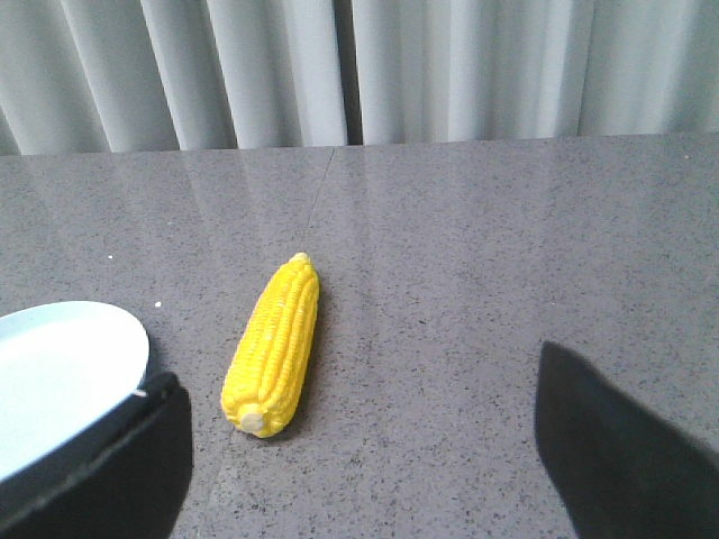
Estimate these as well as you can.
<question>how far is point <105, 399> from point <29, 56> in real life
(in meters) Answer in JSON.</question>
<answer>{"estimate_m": 0.581}</answer>
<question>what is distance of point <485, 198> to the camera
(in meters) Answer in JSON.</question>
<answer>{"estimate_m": 0.601}</answer>
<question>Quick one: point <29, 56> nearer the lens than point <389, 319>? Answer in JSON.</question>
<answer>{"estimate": false}</answer>
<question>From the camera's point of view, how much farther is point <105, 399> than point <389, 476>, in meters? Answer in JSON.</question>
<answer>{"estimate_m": 0.065}</answer>
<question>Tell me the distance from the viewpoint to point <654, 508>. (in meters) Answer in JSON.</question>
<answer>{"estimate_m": 0.075}</answer>
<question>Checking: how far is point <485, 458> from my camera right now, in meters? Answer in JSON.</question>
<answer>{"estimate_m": 0.336}</answer>
